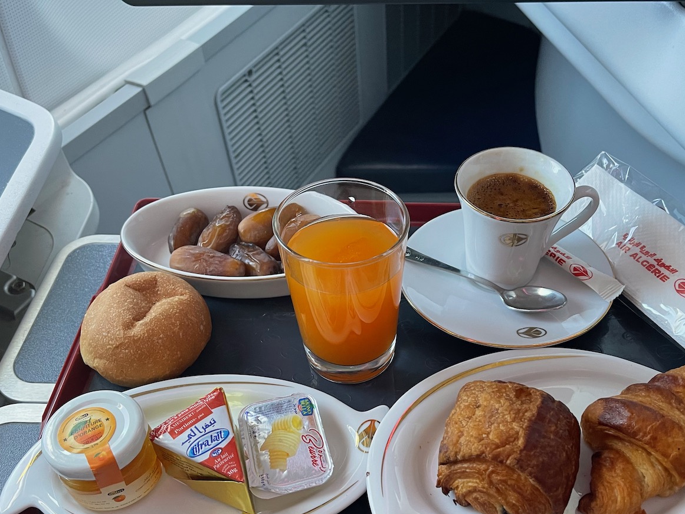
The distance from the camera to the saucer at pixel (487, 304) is 535 millimetres.
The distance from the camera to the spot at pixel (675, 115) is 553 millimetres.
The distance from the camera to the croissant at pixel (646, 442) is 433 millimetres.
